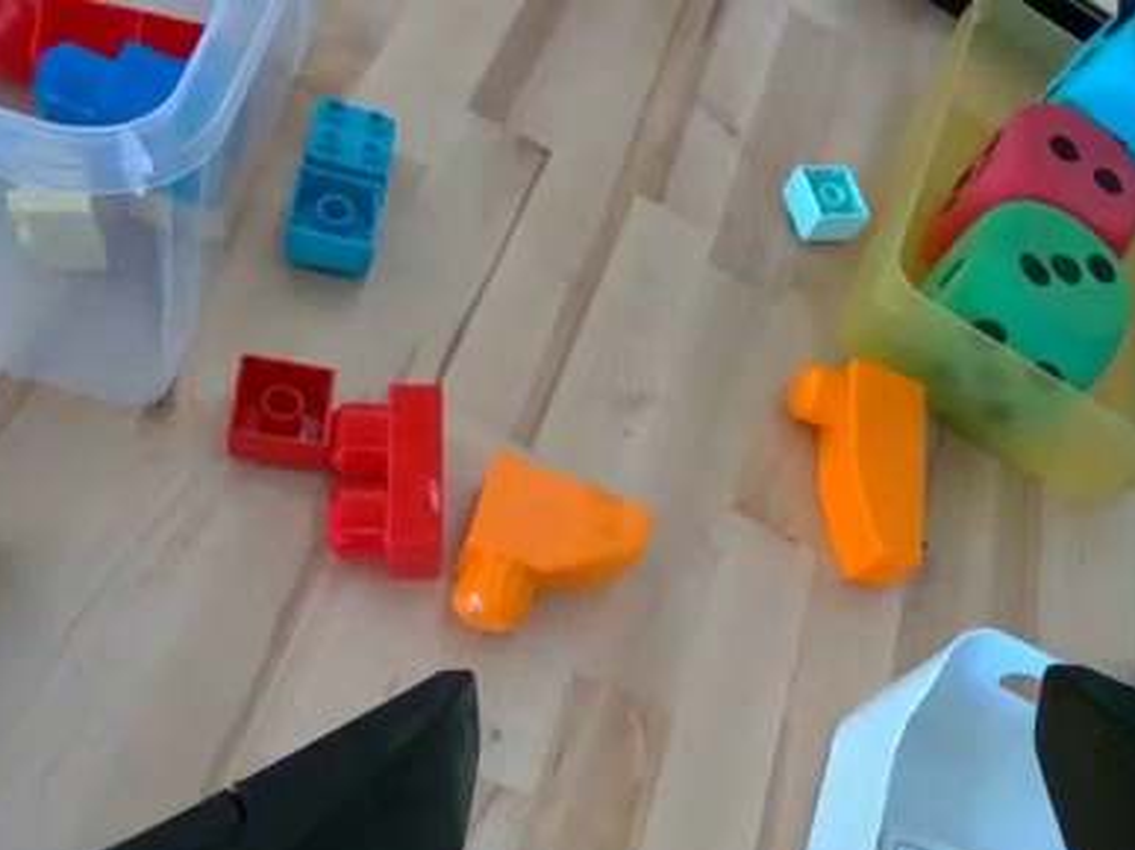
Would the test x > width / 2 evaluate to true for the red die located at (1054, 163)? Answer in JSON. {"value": "yes"}
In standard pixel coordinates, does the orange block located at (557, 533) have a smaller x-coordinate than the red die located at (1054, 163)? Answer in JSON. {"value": "yes"}
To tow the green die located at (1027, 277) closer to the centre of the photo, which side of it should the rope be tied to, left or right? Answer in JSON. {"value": "left"}
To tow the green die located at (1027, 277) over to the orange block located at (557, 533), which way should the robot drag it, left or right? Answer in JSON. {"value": "left"}
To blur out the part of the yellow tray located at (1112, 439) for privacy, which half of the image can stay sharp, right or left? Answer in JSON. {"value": "left"}
